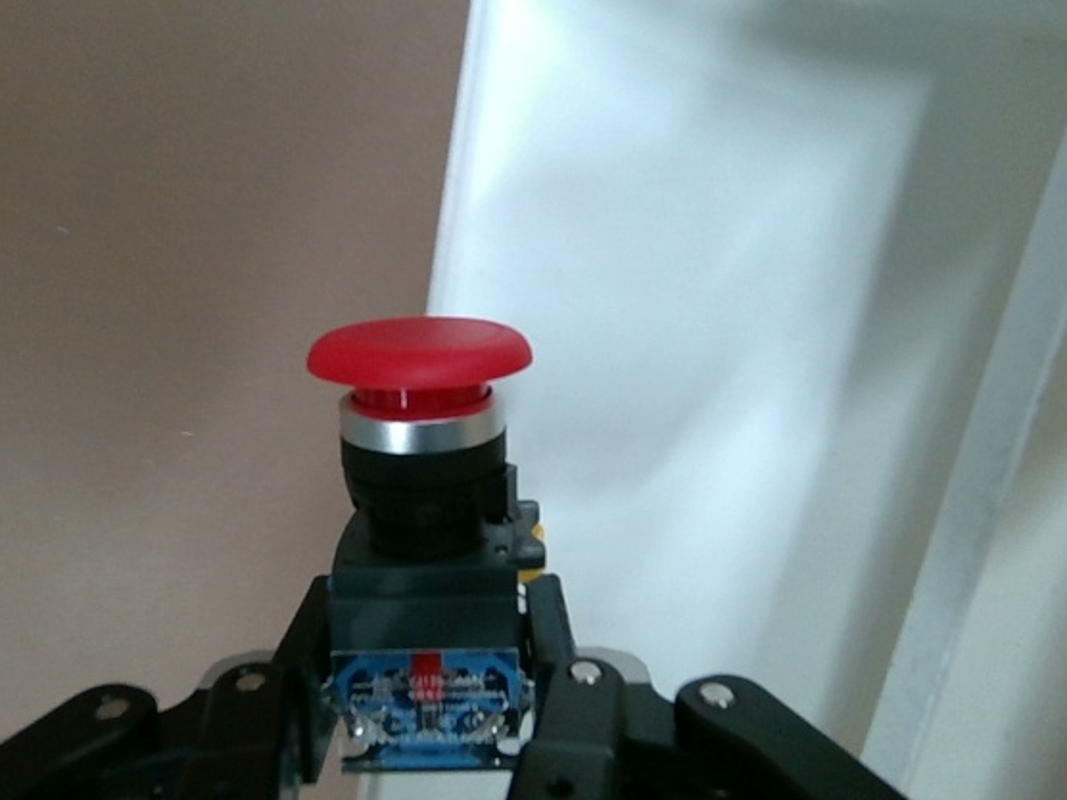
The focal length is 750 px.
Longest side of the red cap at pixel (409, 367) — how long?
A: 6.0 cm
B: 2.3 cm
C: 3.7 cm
C
